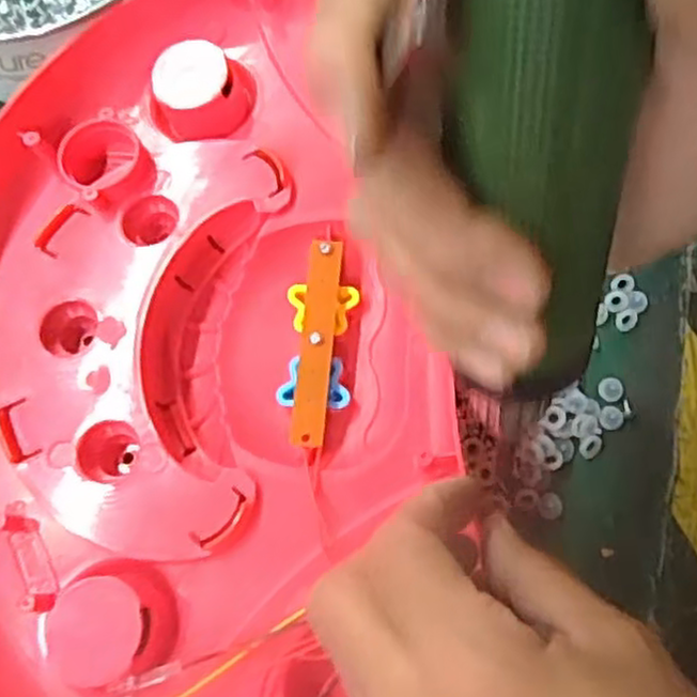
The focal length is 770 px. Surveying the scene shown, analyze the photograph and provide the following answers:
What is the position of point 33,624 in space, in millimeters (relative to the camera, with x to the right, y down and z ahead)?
(-103, 93, 277)

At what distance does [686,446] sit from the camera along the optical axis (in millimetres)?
296

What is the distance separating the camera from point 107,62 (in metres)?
0.334

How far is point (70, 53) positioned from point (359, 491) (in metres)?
0.210

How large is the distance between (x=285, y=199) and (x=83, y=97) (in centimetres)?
10.0

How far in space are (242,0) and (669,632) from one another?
0.311m

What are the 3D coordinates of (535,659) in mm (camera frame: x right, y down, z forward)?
(43, 71, 174)

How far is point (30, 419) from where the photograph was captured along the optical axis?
0.968 feet

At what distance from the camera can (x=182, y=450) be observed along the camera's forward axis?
0.994ft

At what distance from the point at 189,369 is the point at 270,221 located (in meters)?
0.067

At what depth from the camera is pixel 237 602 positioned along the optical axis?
0.879ft

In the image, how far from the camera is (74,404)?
296 mm

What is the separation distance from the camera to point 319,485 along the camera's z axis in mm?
277

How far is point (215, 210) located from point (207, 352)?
0.185 ft

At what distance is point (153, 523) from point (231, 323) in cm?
8.0

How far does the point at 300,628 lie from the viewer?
0.257 m

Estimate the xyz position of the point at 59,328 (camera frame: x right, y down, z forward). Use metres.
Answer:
(-0.108, -0.008, 0.311)

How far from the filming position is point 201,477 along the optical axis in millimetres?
280
